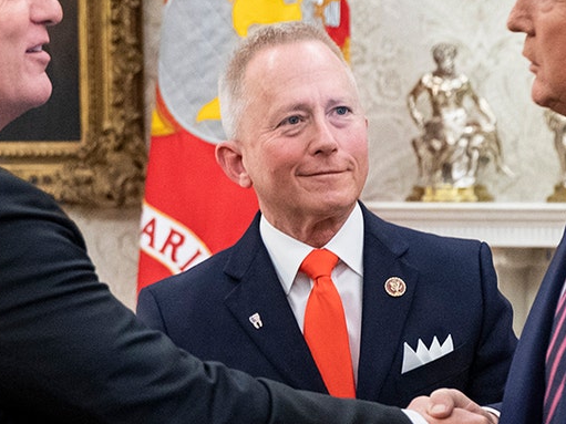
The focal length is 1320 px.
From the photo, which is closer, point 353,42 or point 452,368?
point 452,368

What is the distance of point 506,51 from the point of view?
5009 millimetres

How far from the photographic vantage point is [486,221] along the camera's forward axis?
182 inches

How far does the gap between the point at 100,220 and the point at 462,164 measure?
58.0 inches

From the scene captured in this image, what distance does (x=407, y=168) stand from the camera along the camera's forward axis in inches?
199

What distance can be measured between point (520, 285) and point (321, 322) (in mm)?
2535

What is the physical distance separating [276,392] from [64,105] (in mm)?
3197

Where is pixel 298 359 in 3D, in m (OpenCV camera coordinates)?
(0.03, 0.27, 2.42)

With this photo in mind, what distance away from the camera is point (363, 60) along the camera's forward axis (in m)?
5.06

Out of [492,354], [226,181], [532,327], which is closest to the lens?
[532,327]

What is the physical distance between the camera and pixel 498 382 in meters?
2.50

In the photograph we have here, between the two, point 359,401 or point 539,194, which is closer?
point 359,401

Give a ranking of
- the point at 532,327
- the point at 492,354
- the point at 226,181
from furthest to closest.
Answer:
the point at 226,181, the point at 492,354, the point at 532,327

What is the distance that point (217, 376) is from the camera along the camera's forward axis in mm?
2100

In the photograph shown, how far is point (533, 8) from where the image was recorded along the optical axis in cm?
210

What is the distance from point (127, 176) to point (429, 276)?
107 inches

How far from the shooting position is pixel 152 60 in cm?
520

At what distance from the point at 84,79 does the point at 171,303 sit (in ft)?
8.95

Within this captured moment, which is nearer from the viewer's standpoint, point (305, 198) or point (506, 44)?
point (305, 198)

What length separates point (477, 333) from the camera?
251 centimetres

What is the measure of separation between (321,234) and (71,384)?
0.78 metres

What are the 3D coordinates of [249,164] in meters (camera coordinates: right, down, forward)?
(-0.07, -0.10, 2.68)

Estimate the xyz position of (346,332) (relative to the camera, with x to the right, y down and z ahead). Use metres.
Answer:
(0.12, 0.23, 2.47)
